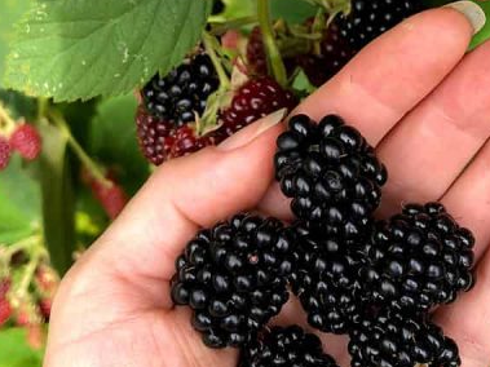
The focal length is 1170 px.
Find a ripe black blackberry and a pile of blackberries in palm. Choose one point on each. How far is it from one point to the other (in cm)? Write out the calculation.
Ripe black blackberry: at (234, 277), depth ≈ 26.9 cm
Pile of blackberries in palm: at (331, 288), depth ≈ 26.9 cm
Offset across the image ≈ 2.2 cm
Depth offset = 26.9 - 26.9 = 0.0 cm
Distance = √(offset across the image² + depth offset²) = √(2.2² + 0.0²) = 2.2 cm
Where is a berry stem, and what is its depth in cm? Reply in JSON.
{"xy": [268, 30], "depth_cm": 26.9}
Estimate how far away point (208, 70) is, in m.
0.281
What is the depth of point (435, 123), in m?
0.295
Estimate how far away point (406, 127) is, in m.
0.297
